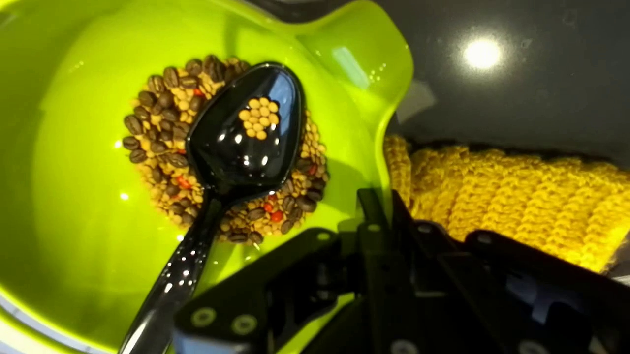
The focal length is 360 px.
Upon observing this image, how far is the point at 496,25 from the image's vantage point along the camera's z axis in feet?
0.67

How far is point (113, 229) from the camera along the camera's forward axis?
0.21 metres

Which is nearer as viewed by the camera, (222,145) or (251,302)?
(251,302)

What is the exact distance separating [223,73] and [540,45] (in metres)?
0.18

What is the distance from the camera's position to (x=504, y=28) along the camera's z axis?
0.20m

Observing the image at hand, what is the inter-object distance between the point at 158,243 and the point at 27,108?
99 millimetres

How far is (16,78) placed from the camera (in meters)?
0.16

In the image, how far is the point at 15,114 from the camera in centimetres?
17.2

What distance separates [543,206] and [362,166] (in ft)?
0.44

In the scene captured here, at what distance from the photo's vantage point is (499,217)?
0.23 meters

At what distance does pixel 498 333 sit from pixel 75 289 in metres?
0.21

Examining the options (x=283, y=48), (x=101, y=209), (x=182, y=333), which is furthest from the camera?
(x=101, y=209)

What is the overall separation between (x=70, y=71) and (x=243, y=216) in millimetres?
119

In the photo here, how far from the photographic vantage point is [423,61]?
210 mm

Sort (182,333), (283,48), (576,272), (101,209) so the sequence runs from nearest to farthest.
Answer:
(182,333)
(576,272)
(283,48)
(101,209)

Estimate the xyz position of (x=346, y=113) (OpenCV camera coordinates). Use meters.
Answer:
(0.015, -0.031, 0.174)

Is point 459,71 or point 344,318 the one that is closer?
point 344,318

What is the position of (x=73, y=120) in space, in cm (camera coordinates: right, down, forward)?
(-12.9, -3.0, 19.2)

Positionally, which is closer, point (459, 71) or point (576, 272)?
point (576, 272)

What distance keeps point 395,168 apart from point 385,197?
0.06 metres

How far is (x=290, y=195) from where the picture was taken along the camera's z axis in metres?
0.22

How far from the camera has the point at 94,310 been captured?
0.650 feet

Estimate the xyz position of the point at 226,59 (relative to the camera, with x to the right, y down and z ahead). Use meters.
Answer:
(-0.047, -0.063, 0.192)
